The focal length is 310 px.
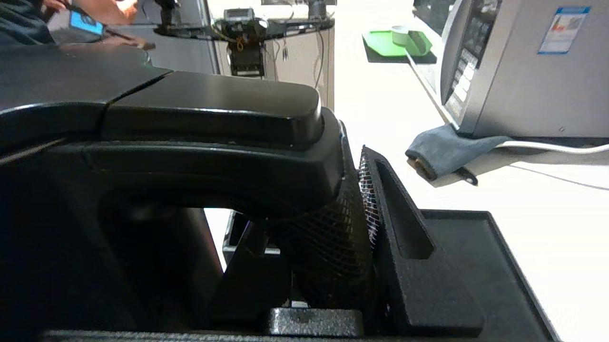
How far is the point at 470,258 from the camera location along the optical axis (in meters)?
0.385

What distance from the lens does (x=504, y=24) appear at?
1.466 feet

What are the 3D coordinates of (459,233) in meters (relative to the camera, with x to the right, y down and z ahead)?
(0.209, 0.084, 0.415)

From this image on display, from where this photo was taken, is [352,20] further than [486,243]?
Yes

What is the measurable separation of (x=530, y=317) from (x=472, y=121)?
33.8 centimetres

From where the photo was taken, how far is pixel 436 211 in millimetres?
440

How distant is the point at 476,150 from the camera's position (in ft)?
1.671

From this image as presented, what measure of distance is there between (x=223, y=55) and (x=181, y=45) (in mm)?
220

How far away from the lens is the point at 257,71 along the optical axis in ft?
4.236

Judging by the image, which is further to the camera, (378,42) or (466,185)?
(378,42)

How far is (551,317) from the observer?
33.9 cm

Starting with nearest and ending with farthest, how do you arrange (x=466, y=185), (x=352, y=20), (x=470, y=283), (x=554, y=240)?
(x=470, y=283) < (x=554, y=240) < (x=466, y=185) < (x=352, y=20)

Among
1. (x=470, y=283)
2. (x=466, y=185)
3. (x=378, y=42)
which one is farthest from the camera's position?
(x=378, y=42)

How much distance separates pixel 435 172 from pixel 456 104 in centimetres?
17.2

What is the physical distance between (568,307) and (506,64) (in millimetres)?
352

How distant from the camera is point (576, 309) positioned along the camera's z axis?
34.4 centimetres

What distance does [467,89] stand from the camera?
0.530 metres

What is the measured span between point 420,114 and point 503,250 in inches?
14.82

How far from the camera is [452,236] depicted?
411 mm

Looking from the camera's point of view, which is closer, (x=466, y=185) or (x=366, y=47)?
(x=466, y=185)

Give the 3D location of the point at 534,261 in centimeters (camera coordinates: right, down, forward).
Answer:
(29.5, 11.6, 39.3)

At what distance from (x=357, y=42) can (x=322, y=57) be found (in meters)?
0.438

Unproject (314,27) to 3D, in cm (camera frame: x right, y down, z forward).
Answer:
(3.7, -60.2, 127.7)
